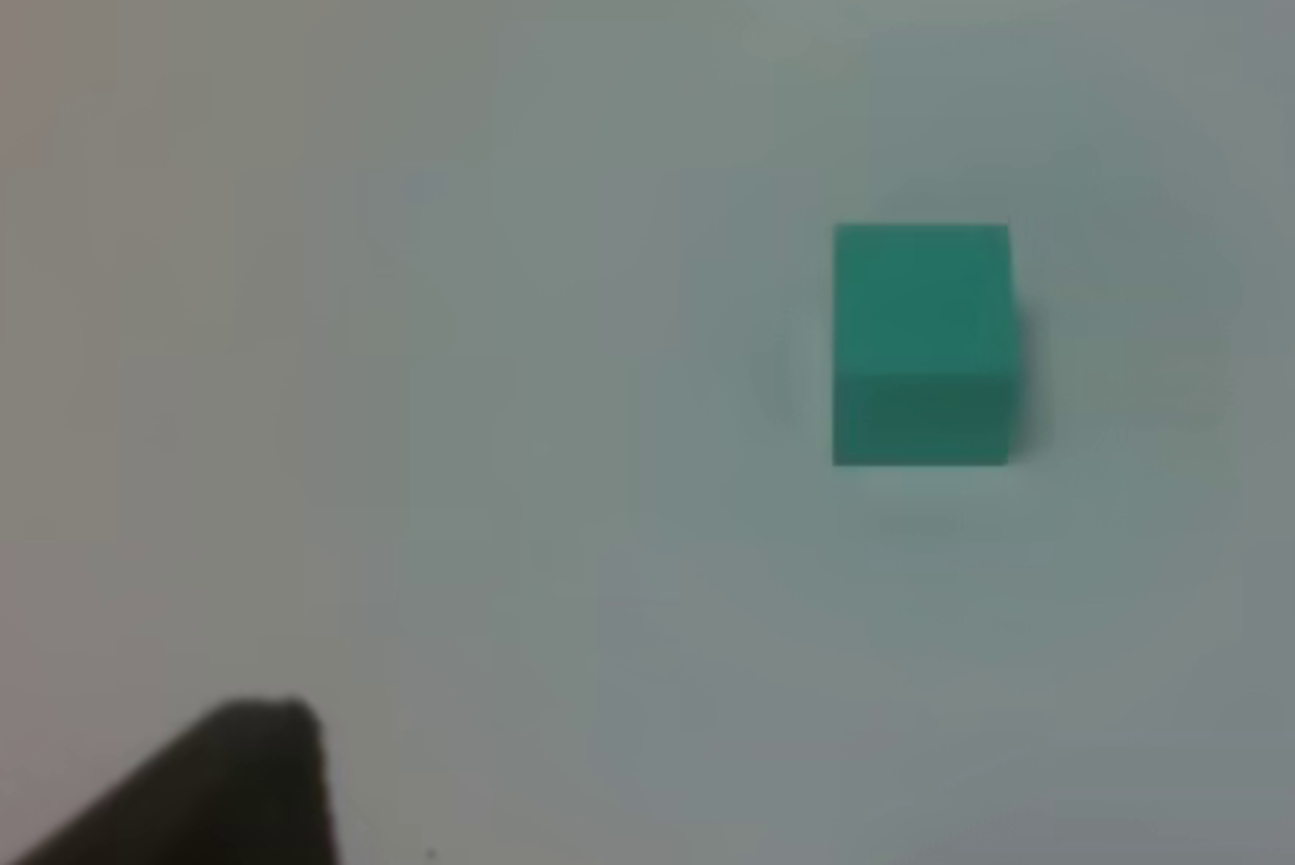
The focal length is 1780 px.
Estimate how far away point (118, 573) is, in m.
0.383
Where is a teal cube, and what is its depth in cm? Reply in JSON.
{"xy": [930, 335], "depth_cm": 38.7}
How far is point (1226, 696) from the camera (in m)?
0.376
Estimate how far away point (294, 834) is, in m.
0.111
